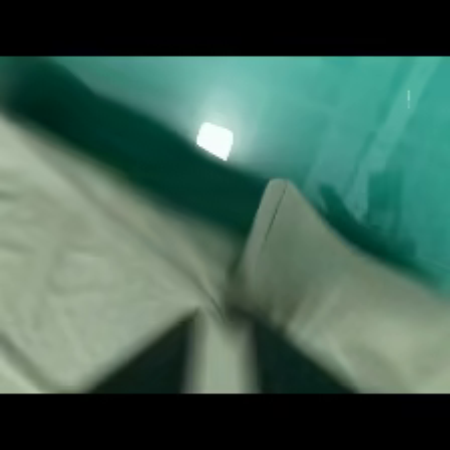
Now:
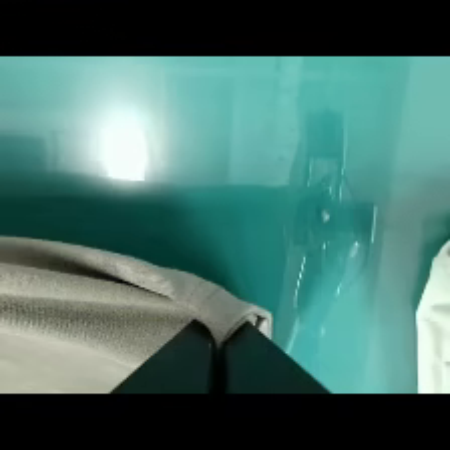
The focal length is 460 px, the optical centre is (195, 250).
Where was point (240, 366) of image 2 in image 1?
on the gripper
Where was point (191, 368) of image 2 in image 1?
on the gripper
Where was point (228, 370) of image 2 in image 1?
on the gripper
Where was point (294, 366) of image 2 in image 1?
on the gripper
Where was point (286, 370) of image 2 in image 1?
on the gripper
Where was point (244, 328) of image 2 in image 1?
on the gripper
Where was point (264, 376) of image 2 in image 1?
on the gripper
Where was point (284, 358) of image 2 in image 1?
on the gripper
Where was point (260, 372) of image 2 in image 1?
on the gripper
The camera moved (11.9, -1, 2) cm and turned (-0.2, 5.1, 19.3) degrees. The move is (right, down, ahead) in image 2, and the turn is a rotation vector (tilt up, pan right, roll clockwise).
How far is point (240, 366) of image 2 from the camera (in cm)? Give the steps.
Match in image 1: it moves with the camera, so can't triangulate
Depth by eye ≈ 11.9 cm
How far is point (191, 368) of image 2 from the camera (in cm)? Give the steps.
Match in image 1: it moves with the camera, so can't triangulate
Depth by eye ≈ 11.6 cm
